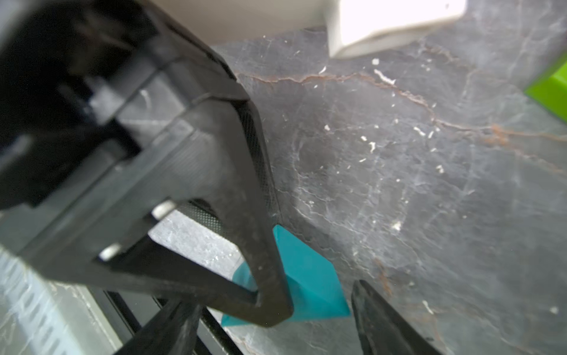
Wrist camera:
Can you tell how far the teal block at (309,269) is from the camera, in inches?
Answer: 3.5 inches
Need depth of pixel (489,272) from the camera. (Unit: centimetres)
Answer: 9.5 centimetres
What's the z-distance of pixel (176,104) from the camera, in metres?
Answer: 0.040 metres
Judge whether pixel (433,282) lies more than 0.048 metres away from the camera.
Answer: yes
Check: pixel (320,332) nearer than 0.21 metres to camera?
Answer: yes
